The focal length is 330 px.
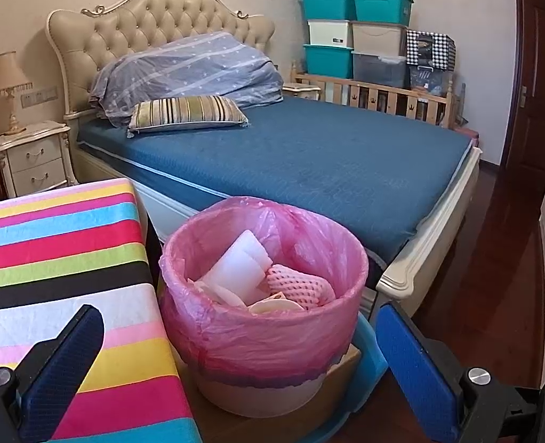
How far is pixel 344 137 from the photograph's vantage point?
1468 millimetres

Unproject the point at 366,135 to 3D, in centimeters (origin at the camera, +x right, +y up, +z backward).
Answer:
(46.3, 41.5, -152.5)

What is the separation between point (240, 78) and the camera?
2010 millimetres

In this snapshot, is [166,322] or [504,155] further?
[504,155]

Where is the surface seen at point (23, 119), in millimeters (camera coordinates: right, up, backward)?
(-1560, 653, -1574)

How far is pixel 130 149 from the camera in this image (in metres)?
1.363

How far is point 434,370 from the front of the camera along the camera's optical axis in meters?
0.078

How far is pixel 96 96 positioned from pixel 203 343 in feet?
5.962

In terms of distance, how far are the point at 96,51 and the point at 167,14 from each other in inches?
24.92

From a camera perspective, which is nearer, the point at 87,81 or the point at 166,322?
the point at 166,322

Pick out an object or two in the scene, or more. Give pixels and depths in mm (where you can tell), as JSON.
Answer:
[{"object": "pink net wrap", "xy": [303, 283]}, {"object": "low stool", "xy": [324, 429], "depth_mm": 578}, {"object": "trash bin", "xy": [263, 291], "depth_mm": 415}, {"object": "bed", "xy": [319, 163], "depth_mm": 1109}]

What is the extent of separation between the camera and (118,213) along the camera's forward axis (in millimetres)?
484

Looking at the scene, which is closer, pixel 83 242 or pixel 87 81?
pixel 83 242

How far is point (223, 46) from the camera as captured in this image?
1987mm

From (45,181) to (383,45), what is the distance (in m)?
3.068

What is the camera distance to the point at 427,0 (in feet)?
9.494

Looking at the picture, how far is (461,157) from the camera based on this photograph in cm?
143.0

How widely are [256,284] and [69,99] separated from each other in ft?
6.726
